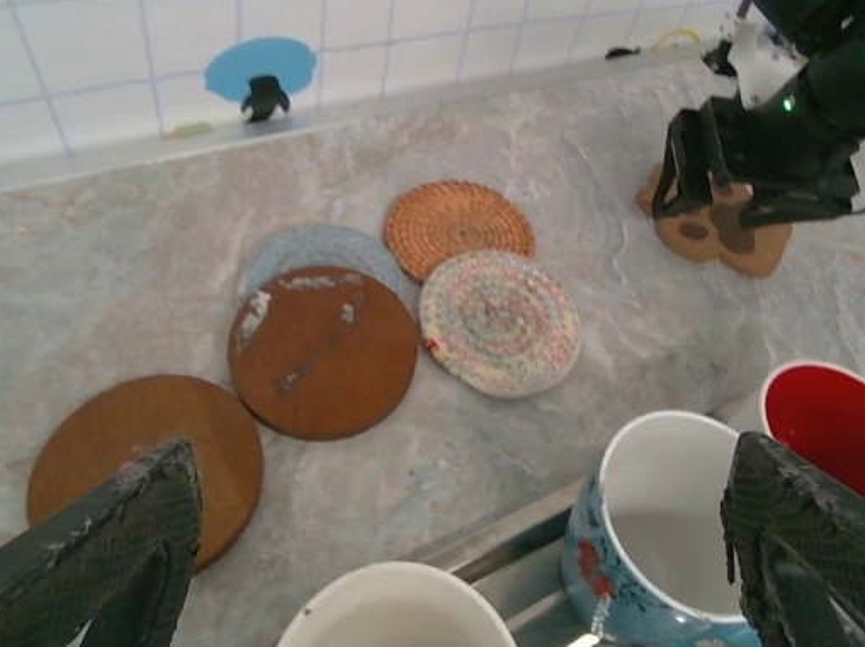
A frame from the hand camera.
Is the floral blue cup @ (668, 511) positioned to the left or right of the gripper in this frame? right
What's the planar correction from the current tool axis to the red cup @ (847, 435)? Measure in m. 0.21 right, 0.18 down
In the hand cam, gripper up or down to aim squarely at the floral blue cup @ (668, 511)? down
